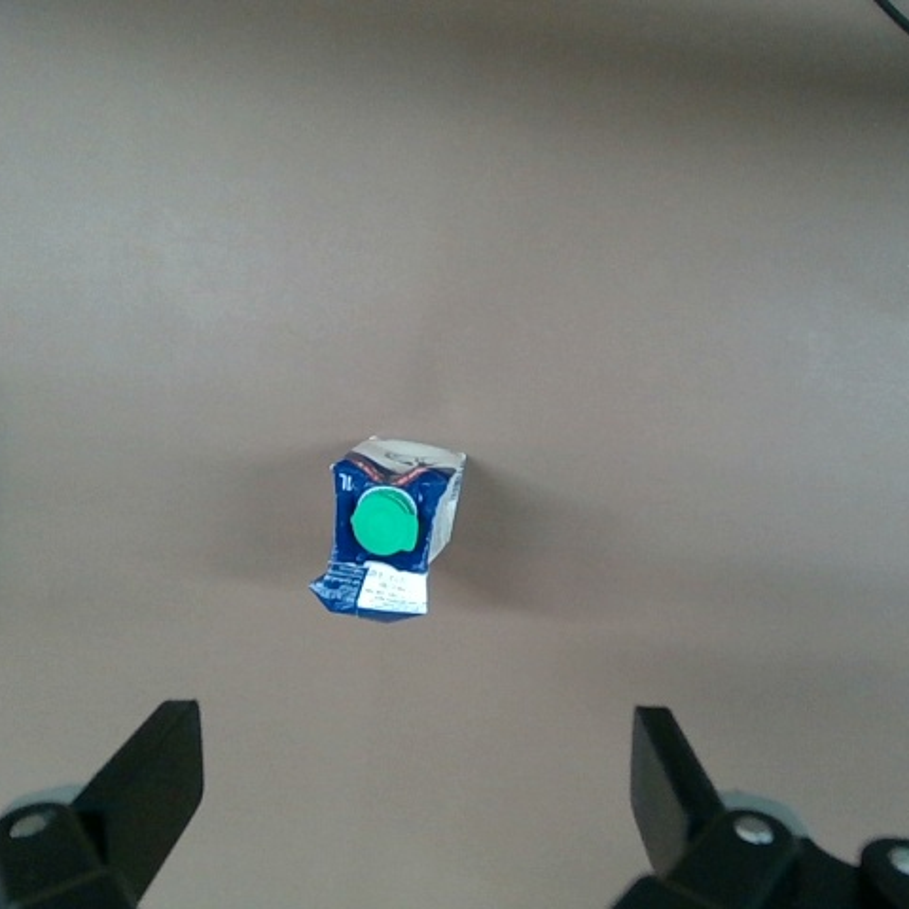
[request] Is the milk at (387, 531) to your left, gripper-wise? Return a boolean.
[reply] True
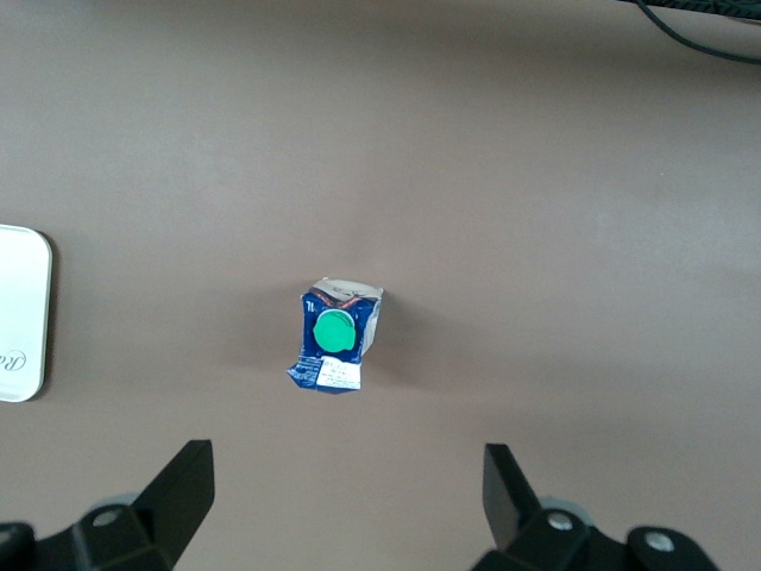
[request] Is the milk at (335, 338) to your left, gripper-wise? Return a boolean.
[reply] True
